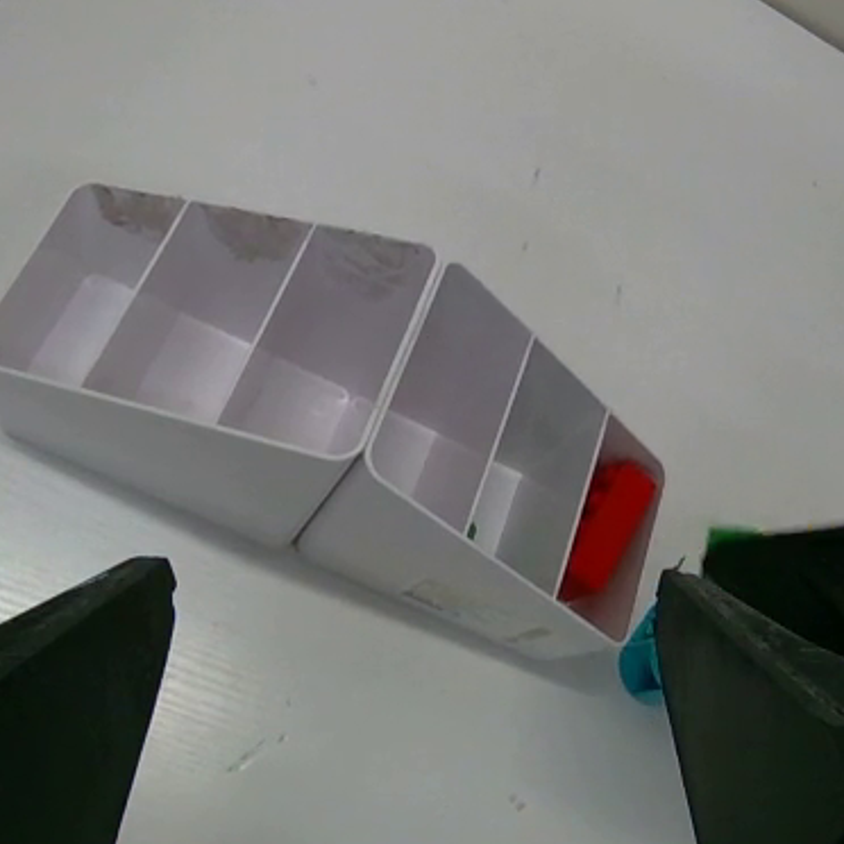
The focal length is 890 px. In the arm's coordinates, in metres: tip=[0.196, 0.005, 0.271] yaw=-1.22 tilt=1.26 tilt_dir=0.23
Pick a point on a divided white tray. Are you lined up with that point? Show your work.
Divided white tray: pixel (457, 411)
Going straight down, the gripper lands at: (211, 721)
Gap right in the image ≈ 0.097 m
Gap up in the image ≈ 0.146 m
Image right, in the arm's axes = (cos(yaw), sin(yaw)) = (cos(-1.22), sin(-1.22)) = (0.344, -0.939)
Image up, in the arm's axes = (-sin(yaw), cos(yaw)) = (0.939, 0.344)
Move = gap right × image right + gap up × image up = 0.097 × (0.344, -0.939) + 0.146 × (0.939, 0.344) = (0.170, -0.041) m
Target = tip + move = (0.196, 0.005) + (0.170, -0.041) = (0.366, -0.036) m
Length of the move = √(0.170² + (-0.041)²) = 0.175 m
Lined up (within 0.02 m)? 0.175 ≥ 0.02, so no
